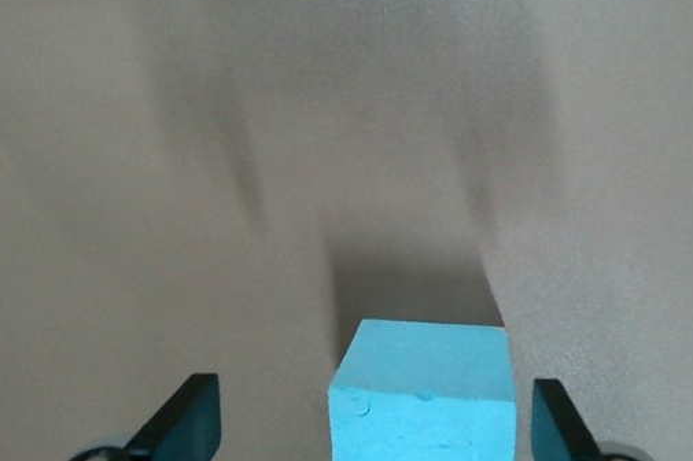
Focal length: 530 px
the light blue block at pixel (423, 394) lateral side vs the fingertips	Right
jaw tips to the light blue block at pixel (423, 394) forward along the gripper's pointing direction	0.3 in
